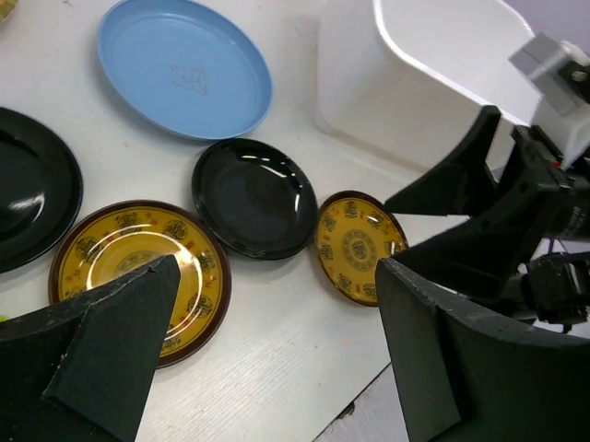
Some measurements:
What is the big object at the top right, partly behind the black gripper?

A white open container

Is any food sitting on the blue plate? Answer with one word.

No

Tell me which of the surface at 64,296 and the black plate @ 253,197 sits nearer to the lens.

The surface at 64,296.

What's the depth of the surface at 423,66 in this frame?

14.8 in.

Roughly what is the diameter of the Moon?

About 3,474 kilometres

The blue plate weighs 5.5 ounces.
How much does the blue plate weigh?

5.5 ounces

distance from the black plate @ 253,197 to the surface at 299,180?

2.4 in.

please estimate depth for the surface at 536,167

8.8 in.

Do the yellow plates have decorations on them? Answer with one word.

Yes

